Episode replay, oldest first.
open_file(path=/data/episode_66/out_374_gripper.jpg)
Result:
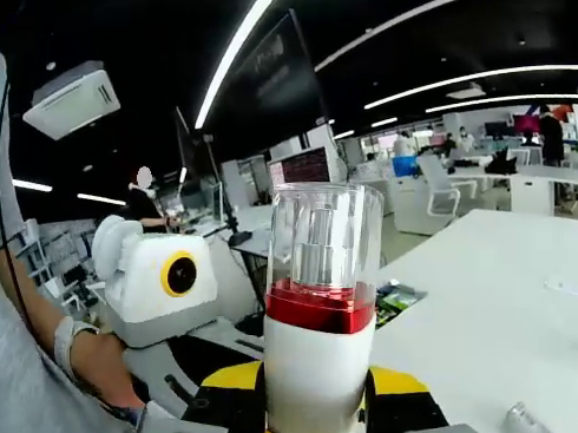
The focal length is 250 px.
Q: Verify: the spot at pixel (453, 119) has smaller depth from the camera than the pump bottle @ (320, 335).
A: no
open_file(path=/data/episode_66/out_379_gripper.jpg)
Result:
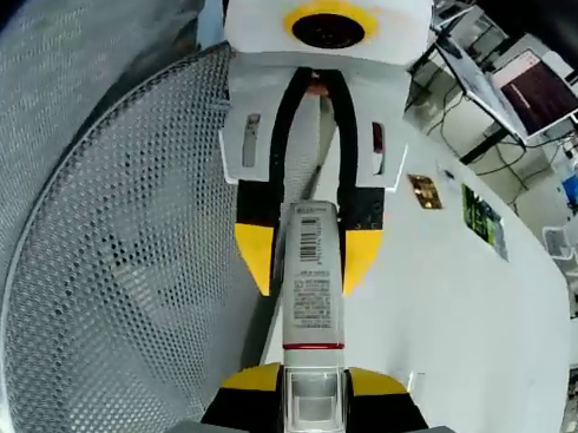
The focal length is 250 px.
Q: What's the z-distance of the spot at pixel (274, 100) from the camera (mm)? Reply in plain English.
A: I'd estimate 109 mm.
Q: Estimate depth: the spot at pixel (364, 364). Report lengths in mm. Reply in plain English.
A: Maybe 204 mm.
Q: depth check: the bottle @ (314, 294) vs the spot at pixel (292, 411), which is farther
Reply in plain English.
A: The bottle @ (314, 294) is deeper.
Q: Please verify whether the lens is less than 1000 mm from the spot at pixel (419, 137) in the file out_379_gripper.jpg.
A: yes
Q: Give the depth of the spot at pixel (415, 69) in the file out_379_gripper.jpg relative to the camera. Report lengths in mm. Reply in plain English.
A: The depth is 1201 mm.
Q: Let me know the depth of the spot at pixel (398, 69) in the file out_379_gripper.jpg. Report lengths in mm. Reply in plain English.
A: Its depth is about 93 mm.
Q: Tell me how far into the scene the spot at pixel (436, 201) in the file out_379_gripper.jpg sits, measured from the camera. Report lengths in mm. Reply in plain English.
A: Approximately 345 mm.
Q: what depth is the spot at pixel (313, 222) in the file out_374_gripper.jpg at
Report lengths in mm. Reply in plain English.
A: Maybe 81 mm.
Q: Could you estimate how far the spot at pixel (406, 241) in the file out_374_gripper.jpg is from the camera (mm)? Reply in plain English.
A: 2688 mm.
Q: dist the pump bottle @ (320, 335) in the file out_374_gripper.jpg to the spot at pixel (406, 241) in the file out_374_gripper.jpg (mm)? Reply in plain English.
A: roughly 2954 mm
